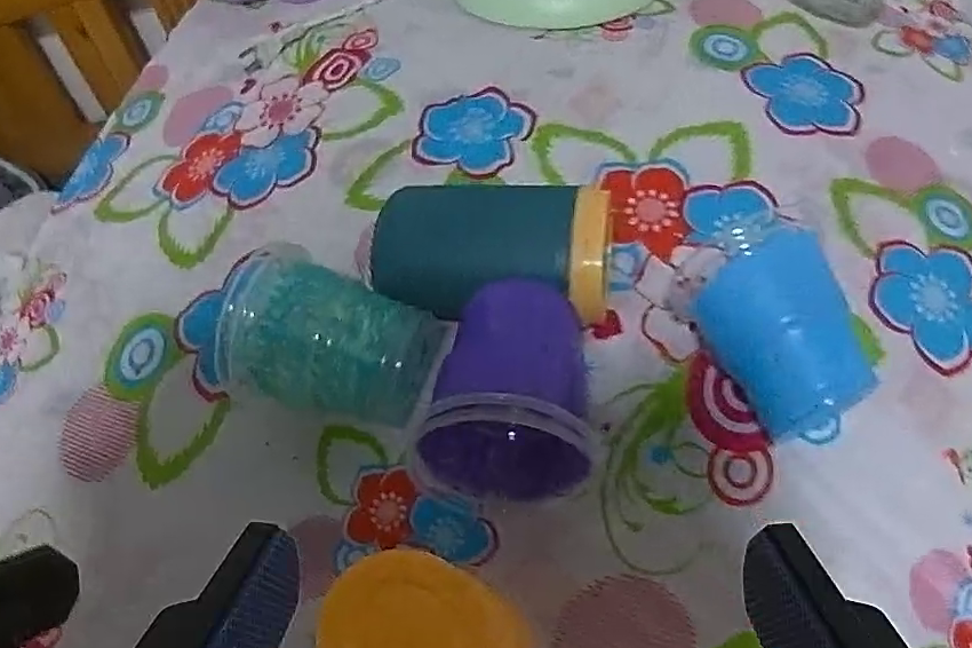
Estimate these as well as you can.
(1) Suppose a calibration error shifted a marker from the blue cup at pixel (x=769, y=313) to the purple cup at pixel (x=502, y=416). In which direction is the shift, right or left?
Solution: left
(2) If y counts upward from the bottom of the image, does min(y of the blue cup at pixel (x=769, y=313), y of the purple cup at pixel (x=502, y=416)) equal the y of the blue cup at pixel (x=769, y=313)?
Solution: no
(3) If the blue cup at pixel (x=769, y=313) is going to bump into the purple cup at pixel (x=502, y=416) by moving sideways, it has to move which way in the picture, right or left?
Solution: left
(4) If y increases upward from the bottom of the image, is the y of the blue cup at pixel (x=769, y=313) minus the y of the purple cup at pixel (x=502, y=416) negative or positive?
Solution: positive
